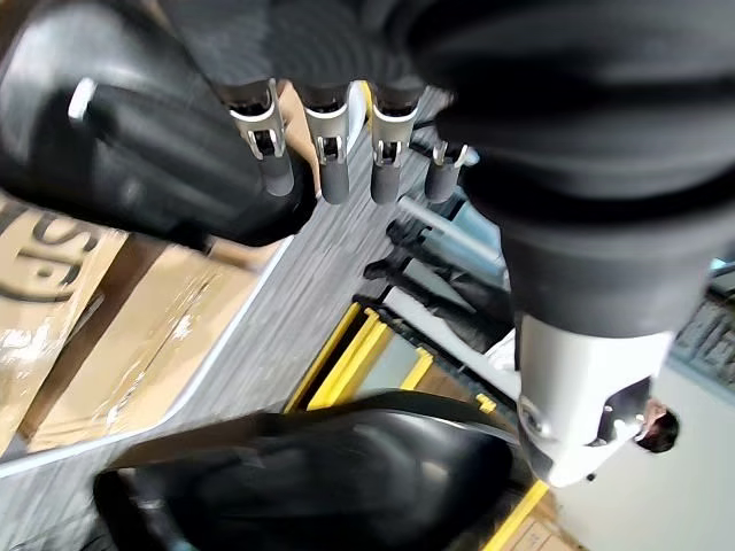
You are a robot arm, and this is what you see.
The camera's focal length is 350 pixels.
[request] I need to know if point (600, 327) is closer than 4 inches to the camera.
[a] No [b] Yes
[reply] b
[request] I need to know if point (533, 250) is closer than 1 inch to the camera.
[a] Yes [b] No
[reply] b
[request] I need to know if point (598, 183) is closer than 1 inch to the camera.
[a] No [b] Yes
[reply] a
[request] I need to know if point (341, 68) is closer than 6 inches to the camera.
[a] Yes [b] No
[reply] a
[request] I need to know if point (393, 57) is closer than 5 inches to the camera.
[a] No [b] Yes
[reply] b
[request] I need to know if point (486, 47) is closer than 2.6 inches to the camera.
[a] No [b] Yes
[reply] b
